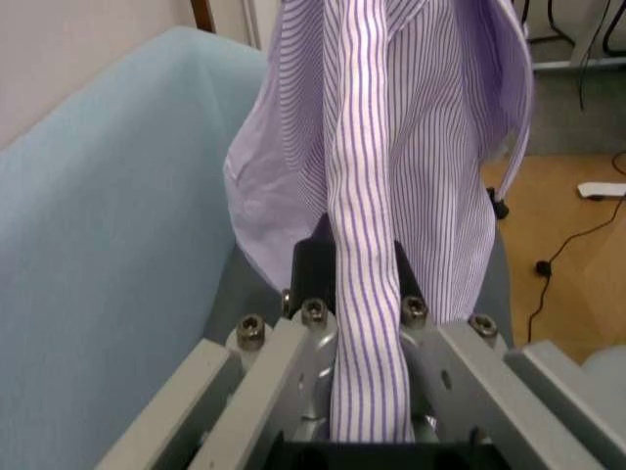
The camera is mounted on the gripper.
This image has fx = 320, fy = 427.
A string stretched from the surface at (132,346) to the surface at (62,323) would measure 0.124 m.
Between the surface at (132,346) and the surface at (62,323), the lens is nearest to the surface at (62,323).
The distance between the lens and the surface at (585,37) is 1.780 m.
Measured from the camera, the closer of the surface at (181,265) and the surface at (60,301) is the surface at (60,301).
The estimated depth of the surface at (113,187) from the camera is 0.486 m.
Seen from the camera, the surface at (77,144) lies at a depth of 0.453 m.
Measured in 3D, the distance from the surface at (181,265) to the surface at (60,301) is 0.236 m.
